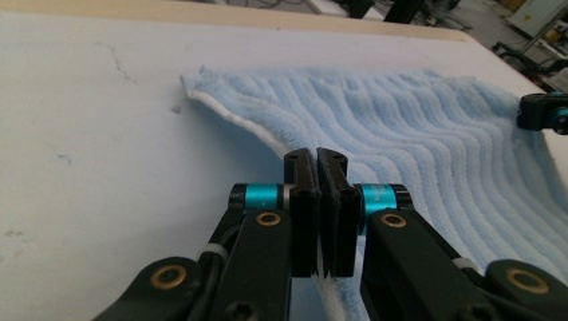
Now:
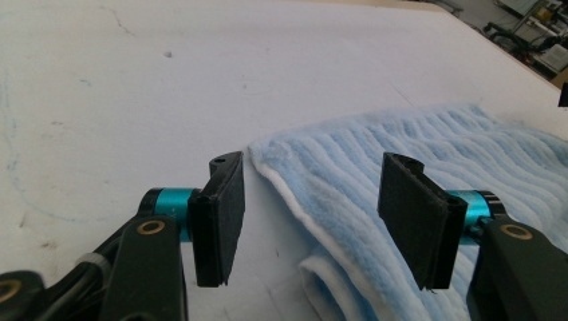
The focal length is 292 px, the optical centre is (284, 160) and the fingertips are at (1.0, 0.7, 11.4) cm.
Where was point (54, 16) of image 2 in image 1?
[35, 58]
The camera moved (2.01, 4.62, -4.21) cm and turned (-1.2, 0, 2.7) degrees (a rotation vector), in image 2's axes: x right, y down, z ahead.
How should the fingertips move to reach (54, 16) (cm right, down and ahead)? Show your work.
Same point in image 1: (35, 58)
Lens distortion: small
With the camera's turn undone = (35, 58) rotated by (1.2, 0, -2.7) degrees = (29, 63)
Disparity in y = 63 - 16 = 47 px
Pixels from centre = 63 - 160 = -97 px
Depth = (focal length * move down - pixels from centre * move ahead) / disparity = (292 * 4.62 - (-97) * (-4.21)) / 47 = (1349.04 - 408.37) / 47 = 940.67 / 47 = 20.0 cm
Right of the camera ~ -15.9 cm
Down from the camera ~ -10.0 cm
Offset = (right, down, depth) - fingertips = (-15.9, -10.0, 20.0) - (1.0, 0.7, 11.4) = (-16.9, -10.7, 8.6) cm
Between the fingers? no
